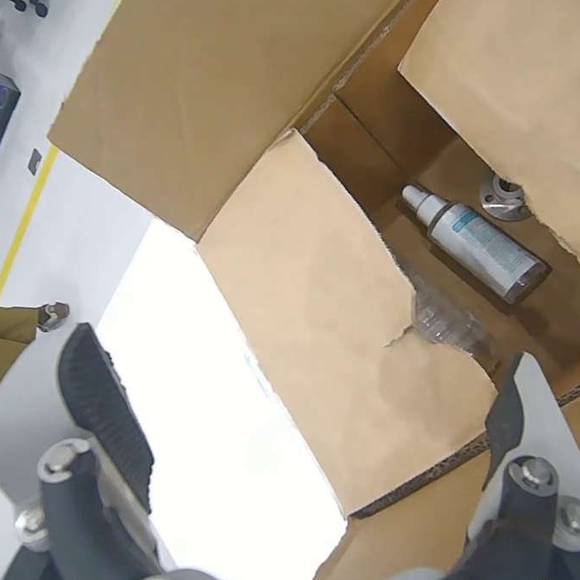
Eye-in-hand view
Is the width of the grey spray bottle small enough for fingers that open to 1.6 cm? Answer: no
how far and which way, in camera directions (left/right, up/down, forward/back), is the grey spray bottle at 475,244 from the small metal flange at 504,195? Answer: 2.9 cm to the left, 4.4 cm down, 0.9 cm back
